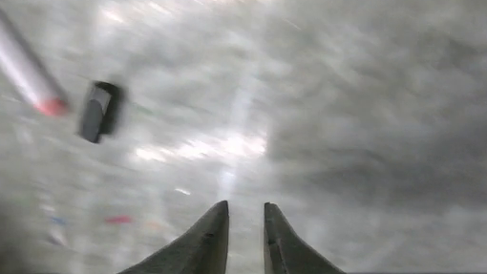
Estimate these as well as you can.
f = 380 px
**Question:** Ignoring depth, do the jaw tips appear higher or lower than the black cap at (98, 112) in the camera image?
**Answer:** In the camera image, the jaw tips appear lower than the black cap at (98, 112).

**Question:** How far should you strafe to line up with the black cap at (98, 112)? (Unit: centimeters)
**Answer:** 7.8 cm to the left, more or less.

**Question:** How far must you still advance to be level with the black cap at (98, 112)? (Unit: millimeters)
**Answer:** Estimated 64 mm.

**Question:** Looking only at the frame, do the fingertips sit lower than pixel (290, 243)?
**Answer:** No.

